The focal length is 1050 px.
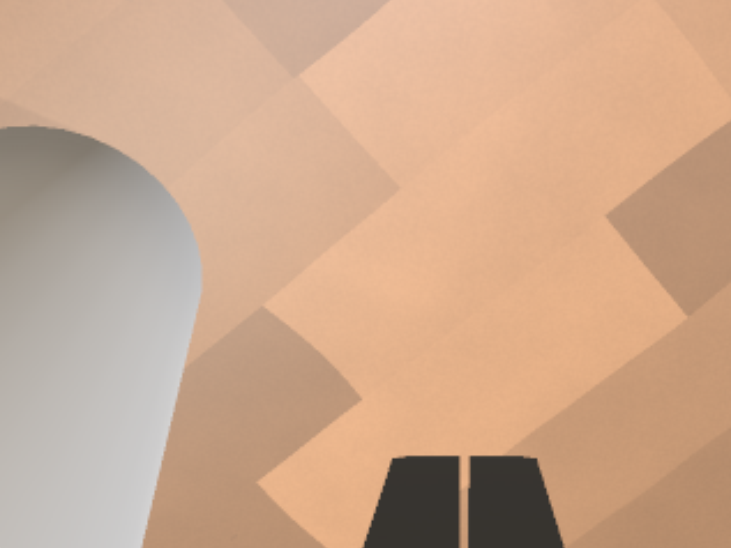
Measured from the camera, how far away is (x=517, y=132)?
0.18m

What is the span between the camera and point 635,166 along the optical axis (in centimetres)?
18.3

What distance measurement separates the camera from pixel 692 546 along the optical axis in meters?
0.22

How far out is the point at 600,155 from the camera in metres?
0.18

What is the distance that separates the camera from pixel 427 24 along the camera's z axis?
0.578 feet

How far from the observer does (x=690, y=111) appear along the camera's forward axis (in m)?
0.18

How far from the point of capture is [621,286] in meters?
0.19

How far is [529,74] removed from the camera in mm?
178

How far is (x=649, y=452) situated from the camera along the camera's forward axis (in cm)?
21.0
